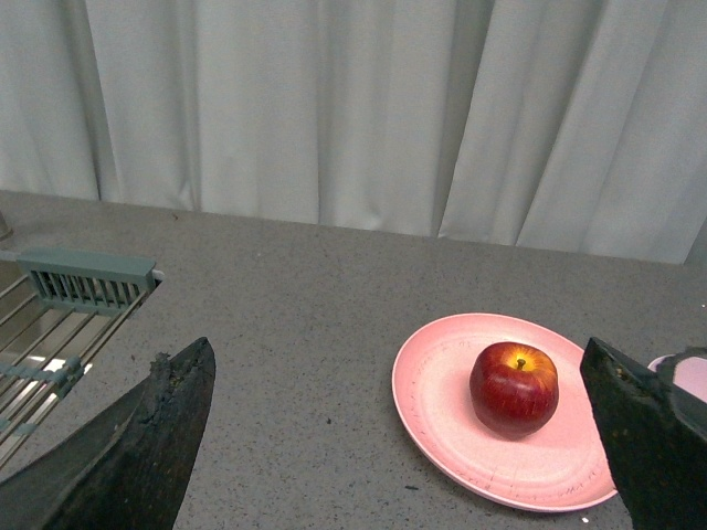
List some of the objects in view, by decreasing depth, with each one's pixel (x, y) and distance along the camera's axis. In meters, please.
- gray dish rack: [61, 306], 0.635 m
- white curtain: [563, 125], 0.592 m
- pink plate: [474, 465], 0.378 m
- red apple: [514, 387], 0.367 m

